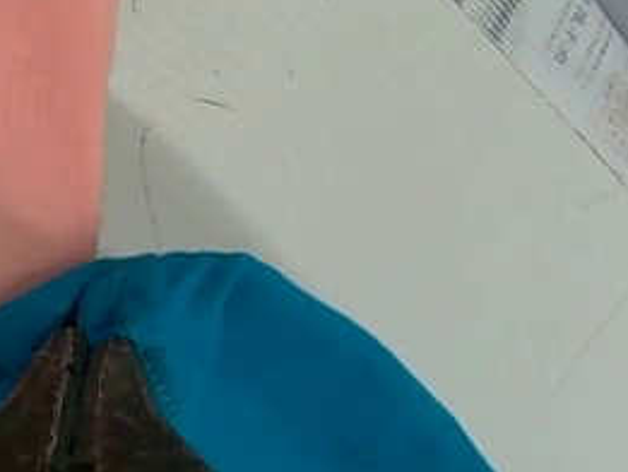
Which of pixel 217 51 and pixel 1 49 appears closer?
pixel 1 49

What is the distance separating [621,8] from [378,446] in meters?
0.272

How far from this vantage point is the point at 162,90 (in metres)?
0.252

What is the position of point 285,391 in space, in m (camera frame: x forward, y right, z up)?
(0.192, -0.006, -0.031)

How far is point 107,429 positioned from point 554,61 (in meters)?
0.331

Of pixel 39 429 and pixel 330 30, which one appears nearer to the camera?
pixel 39 429

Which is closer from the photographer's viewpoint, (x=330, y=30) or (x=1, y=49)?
(x=1, y=49)

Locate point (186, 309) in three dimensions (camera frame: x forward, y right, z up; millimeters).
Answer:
(172, -23, -13)

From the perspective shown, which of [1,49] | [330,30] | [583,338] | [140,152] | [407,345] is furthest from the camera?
[583,338]

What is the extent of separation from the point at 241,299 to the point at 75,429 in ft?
0.282

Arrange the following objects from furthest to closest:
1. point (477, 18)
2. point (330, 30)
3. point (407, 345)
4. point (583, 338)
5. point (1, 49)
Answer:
point (583, 338) > point (477, 18) > point (407, 345) > point (330, 30) > point (1, 49)

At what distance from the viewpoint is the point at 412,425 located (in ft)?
0.667

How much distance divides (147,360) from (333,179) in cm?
15.7

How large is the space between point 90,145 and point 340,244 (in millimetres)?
150

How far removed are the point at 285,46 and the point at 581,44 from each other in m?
0.171

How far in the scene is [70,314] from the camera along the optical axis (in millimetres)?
153

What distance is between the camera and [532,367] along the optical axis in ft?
1.261

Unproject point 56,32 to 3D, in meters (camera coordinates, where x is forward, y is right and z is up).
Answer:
(0.155, -0.043, 0.034)

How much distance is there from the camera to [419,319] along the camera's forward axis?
335 millimetres

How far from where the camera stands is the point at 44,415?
0.102m

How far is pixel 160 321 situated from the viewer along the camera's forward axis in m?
0.160

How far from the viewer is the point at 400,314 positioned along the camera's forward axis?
328 millimetres

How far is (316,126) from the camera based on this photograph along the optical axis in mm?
293
